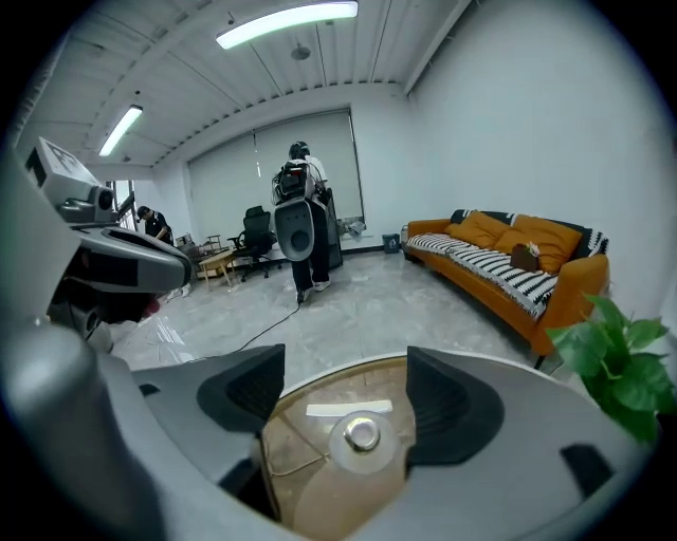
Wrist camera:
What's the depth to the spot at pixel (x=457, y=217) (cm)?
164.6 centimeters.
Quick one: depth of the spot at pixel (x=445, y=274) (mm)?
1199 millimeters.
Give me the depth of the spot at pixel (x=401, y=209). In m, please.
2.609 meters.
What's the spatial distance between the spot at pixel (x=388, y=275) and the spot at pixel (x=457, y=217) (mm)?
1126 millimeters.
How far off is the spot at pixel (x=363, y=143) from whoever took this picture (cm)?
228.3 centimeters.
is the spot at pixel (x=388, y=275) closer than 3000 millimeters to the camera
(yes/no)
Yes.
